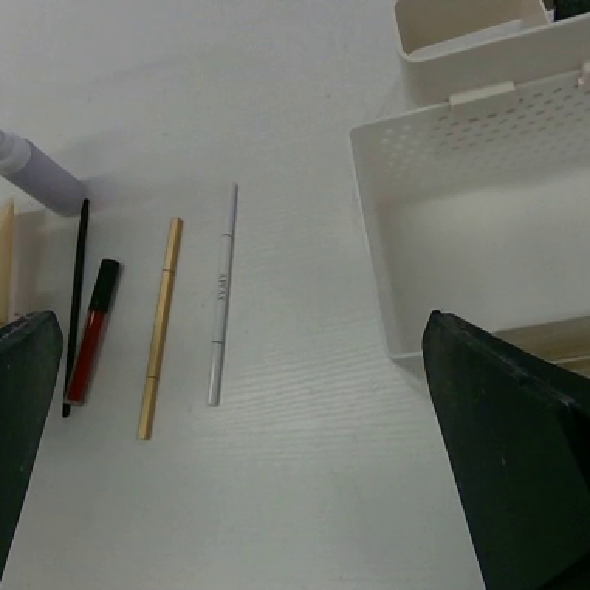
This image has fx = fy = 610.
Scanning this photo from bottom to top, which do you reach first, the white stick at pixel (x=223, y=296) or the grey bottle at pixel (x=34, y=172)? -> the white stick
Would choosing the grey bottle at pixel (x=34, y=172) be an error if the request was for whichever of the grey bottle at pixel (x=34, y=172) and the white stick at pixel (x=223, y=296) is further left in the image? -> no
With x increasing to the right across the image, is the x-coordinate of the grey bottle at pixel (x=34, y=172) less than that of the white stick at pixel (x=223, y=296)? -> yes
